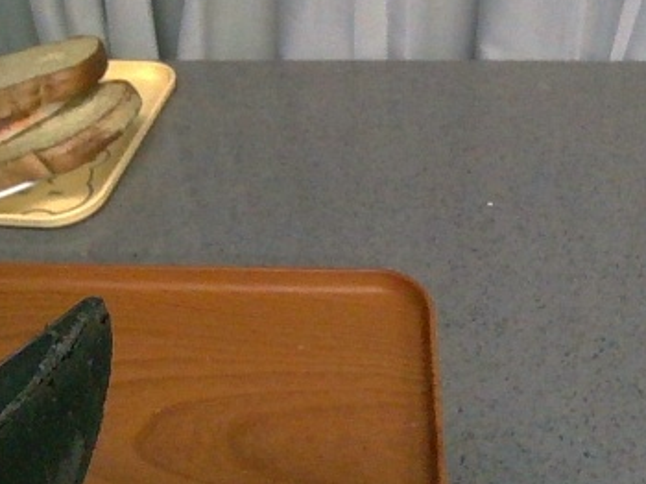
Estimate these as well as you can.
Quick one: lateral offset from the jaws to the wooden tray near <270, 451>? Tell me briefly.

For the wooden tray near <270, 451>: 49 mm to the left.

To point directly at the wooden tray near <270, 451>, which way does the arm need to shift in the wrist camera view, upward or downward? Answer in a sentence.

Nudge it down.

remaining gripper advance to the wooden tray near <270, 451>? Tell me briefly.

Estimated 156 mm.

